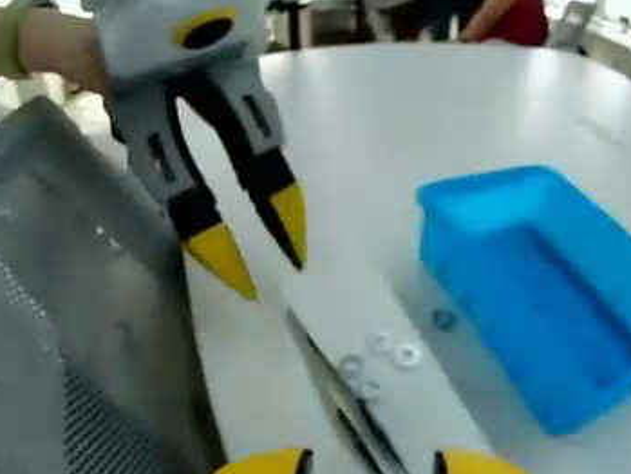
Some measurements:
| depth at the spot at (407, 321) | 22.3 cm |
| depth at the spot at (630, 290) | 18.8 cm |
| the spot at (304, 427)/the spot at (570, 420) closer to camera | the spot at (570, 420) |
